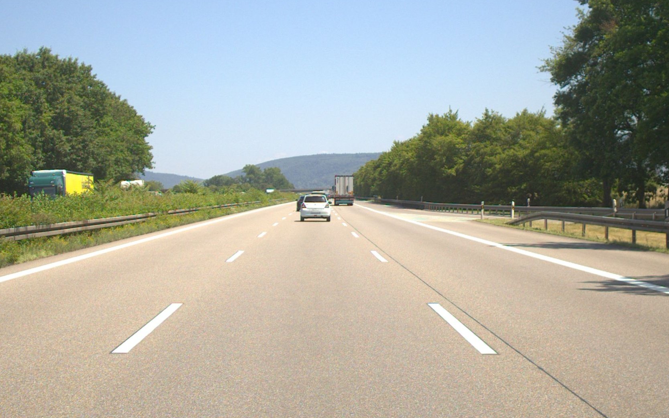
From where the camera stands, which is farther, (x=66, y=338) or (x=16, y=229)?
(x=16, y=229)

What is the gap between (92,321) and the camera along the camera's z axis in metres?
16.4

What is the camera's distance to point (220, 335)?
14.8 m

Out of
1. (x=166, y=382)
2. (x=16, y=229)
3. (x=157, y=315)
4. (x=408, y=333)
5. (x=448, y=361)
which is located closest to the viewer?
(x=166, y=382)

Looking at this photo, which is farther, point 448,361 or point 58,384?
point 448,361

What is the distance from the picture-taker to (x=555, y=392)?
10.6m

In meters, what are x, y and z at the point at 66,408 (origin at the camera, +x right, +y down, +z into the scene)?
(-1.91, 1.41, 9.76)

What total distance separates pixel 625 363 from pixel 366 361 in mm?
2339

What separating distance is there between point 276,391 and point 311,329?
194 inches

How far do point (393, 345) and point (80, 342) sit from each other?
322 centimetres

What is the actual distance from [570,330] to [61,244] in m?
21.2

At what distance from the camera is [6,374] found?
38.0 feet

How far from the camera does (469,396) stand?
1049 centimetres

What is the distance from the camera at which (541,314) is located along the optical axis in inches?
691

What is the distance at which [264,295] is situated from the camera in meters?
20.6

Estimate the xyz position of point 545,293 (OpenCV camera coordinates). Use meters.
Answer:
(3.22, 1.28, 20.98)

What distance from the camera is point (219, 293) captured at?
20.8 metres

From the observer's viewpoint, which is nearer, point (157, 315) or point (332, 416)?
point (332, 416)

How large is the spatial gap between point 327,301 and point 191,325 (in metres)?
4.02

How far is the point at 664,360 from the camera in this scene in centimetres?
1264

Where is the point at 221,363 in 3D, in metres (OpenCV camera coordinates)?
(-1.02, 1.38, 12.42)

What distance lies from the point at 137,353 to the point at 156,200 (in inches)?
1850

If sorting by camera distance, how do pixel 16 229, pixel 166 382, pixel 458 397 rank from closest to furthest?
pixel 458 397
pixel 166 382
pixel 16 229
